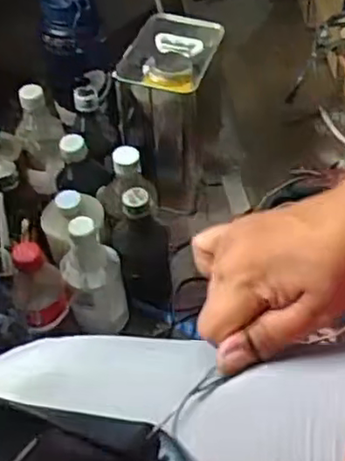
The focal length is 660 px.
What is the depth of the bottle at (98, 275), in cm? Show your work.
Edge pixels: (80, 215), (104, 334)
True size ≈ 14.2 cm
Size in the image = √((104 - 80)² + (334 - 215)²) = 121 px
Distance from the camera = focal length × true size / size in the image = 660 × 14.2 / 121 = 77.5 cm
